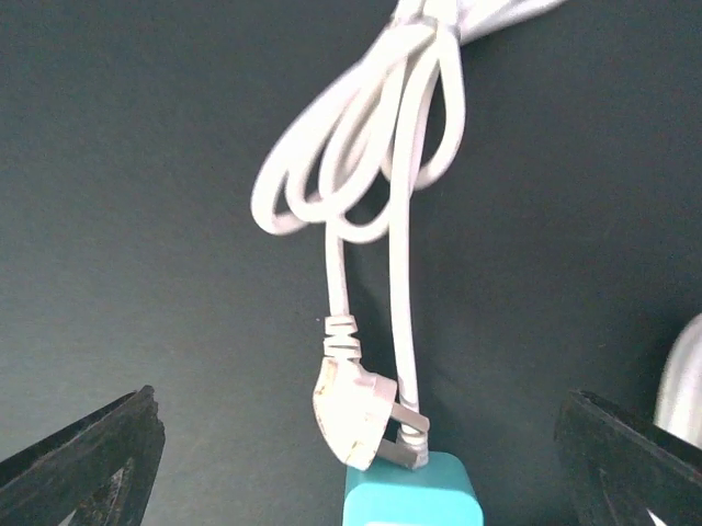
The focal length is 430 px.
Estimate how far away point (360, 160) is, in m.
0.166
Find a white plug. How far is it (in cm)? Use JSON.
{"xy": [353, 421], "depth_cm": 15.1}
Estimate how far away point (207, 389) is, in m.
0.186
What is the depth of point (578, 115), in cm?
18.0
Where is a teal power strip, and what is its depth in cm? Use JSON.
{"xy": [414, 496], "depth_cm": 14.7}
